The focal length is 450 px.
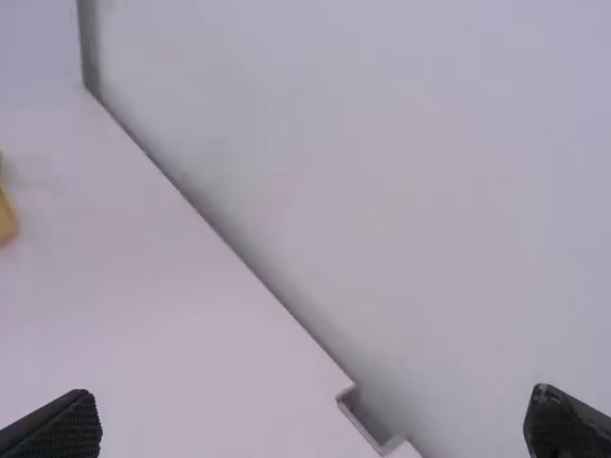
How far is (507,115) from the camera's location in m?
0.282

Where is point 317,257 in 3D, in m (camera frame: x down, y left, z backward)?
(0.029, -0.012, -0.453)

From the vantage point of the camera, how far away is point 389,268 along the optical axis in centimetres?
38.3

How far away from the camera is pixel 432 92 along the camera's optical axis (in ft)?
1.045

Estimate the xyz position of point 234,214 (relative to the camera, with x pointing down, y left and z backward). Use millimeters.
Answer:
(-18, 88, -556)

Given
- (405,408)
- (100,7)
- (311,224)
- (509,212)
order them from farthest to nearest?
(100,7), (311,224), (405,408), (509,212)

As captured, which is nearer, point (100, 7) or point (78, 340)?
point (78, 340)

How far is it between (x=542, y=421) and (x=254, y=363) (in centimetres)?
34.8

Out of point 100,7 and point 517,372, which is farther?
point 100,7

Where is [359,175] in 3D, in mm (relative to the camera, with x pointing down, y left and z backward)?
(-46, -47, -388)

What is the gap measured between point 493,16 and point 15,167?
0.572 metres

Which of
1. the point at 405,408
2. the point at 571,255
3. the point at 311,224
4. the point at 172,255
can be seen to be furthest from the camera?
the point at 172,255

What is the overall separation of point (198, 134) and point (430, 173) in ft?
1.148

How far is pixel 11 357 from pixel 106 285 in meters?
0.108

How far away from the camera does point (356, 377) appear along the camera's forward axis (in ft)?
1.448

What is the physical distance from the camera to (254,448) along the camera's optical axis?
13.48 inches

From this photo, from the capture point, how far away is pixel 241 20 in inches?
18.41

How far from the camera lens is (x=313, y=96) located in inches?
16.14

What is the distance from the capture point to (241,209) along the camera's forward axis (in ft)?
1.779

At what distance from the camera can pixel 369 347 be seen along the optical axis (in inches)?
16.60

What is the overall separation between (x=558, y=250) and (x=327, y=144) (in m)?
0.214

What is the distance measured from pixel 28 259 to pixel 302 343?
0.292 metres

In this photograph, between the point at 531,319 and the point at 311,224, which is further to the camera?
the point at 311,224
